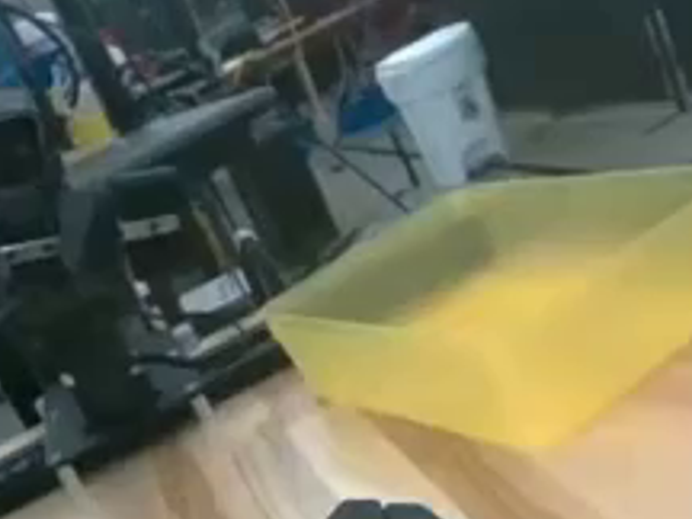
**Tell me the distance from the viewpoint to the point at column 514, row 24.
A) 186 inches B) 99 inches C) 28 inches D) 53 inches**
A

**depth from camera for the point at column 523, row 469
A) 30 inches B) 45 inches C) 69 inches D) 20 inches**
D

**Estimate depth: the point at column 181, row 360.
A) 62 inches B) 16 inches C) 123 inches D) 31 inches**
D

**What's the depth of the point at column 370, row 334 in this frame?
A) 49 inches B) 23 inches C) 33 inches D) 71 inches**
B

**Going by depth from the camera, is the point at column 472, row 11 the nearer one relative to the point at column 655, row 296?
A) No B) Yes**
A

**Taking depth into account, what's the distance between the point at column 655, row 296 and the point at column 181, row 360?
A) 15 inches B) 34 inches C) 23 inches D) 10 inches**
A

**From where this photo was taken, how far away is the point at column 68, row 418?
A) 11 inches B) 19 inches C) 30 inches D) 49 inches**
C

